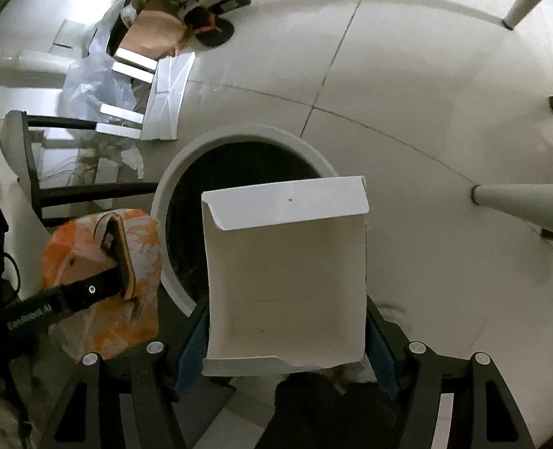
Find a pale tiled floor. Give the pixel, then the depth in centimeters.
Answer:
[425,88], 35.2 centimeters

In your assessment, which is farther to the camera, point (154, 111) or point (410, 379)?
point (154, 111)

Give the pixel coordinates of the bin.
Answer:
(244, 135)

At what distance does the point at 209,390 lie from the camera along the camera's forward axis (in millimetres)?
454

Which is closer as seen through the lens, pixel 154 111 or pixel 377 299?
pixel 377 299

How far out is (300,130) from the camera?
45.2cm

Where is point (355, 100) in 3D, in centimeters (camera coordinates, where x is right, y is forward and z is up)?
(15.1, 40.6, 24.3)

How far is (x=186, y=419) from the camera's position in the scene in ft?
1.182

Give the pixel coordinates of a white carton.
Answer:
(287, 280)

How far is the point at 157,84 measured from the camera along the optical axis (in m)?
0.519

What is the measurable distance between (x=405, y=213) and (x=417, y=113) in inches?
7.84

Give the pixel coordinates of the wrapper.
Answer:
[145, 248]

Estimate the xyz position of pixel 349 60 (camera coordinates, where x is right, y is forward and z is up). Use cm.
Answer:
(14.4, 39.5, 34.0)

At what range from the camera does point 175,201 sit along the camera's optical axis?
0.298m

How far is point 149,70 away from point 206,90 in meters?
0.216

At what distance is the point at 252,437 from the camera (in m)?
0.467

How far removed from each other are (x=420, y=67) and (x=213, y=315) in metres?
0.541

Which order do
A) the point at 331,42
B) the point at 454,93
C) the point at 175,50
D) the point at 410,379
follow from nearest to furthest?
the point at 410,379
the point at 454,93
the point at 331,42
the point at 175,50

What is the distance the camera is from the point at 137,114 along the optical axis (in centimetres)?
53.5

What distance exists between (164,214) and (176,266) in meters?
0.071

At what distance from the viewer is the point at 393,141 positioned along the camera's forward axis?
39.4 cm
